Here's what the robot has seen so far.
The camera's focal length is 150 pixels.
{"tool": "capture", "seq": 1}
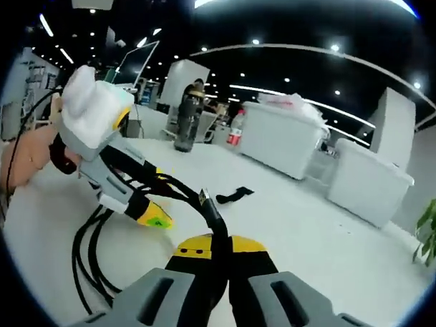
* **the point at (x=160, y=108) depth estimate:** 4763 millimetres.
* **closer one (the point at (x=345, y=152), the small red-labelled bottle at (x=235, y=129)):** The point at (x=345, y=152).
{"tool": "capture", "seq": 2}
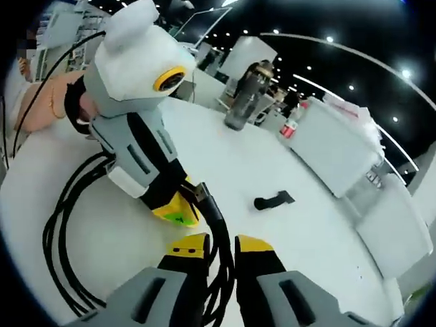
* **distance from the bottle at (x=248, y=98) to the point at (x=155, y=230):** 426 millimetres.
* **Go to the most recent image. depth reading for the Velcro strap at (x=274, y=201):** 255 millimetres.
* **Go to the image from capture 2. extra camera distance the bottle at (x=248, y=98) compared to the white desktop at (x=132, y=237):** 317 millimetres.
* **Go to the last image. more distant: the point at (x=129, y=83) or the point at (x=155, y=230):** The point at (x=155, y=230).
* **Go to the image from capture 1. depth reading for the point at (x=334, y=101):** 3368 millimetres.
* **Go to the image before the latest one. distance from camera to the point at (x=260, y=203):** 321 millimetres.
